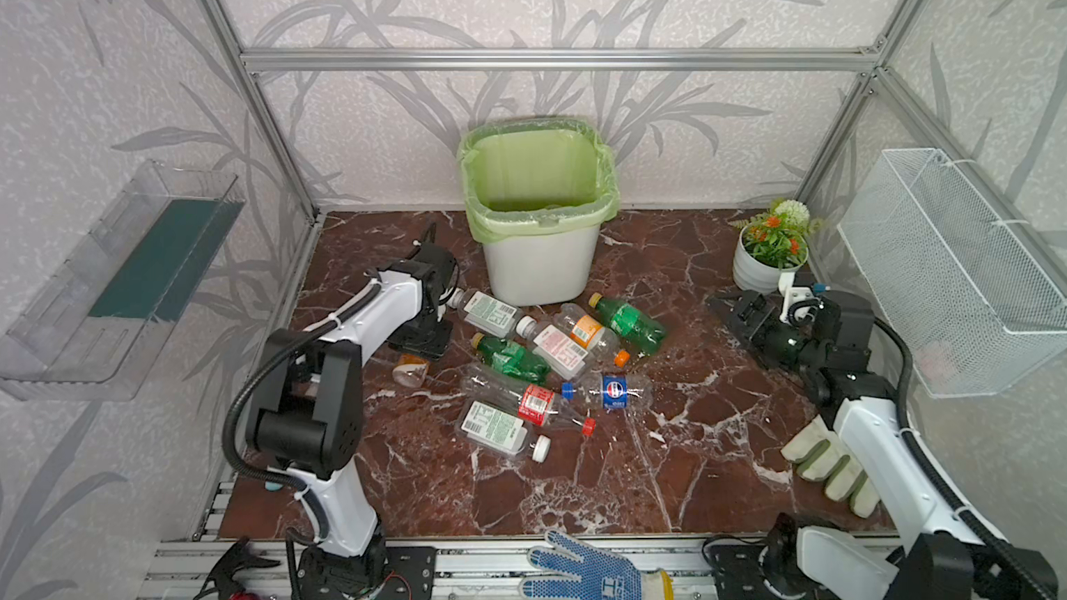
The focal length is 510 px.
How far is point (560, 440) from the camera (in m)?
0.88
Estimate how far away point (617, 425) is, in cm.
90.1
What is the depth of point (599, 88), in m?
1.05
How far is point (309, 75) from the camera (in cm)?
101.2
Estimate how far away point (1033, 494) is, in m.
0.69
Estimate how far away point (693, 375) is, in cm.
96.8
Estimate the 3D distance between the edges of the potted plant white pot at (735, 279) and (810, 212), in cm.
19.4
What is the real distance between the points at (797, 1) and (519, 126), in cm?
54.6
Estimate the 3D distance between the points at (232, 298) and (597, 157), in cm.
73.7
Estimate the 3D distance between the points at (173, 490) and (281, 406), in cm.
51.0
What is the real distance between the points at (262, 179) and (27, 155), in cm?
51.2
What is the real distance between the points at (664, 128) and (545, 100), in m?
0.27
